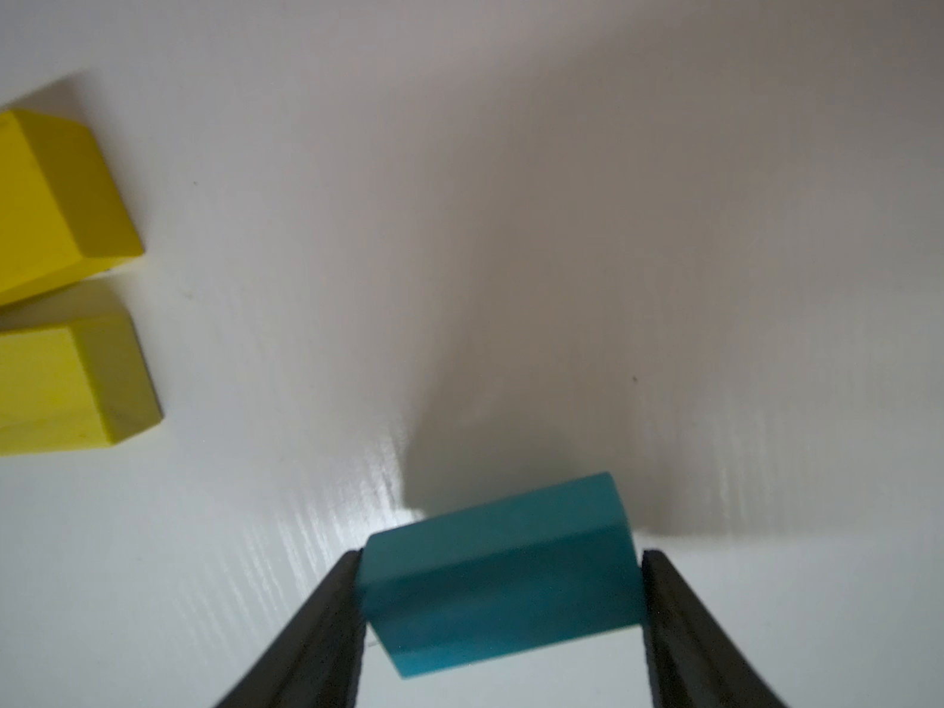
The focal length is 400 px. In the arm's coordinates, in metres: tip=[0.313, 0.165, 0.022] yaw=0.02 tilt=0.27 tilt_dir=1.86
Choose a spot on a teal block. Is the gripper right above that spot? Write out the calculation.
Teal block: at (494, 533)
Where the gripper would land: (496, 582)
Error right in the image: about -0.001 m
Error up in the image: about 0.015 m
Image right, in the arm's axes = (cos(yaw), sin(yaw)) = (cos(0.02), sin(0.02)) = (1.000, 0.020)
Image up, in the arm's axes = (-sin(yaw), cos(yaw)) = (-0.020, 1.000)
Move = error right * image right + error up * image up = -0.001 * (1.000, 0.020) + 0.015 * (-0.020, 1.000) = (-0.001, 0.015) m
Target = tip + move = (0.313, 0.165) + (-0.001, 0.015) = (0.312, 0.180) m
Length of the move = sqrt((-0.001)^2 + 0.015^2) = 0.015 m
Lined up (within 0.02 m)? 0.015 < 0.02, so yes
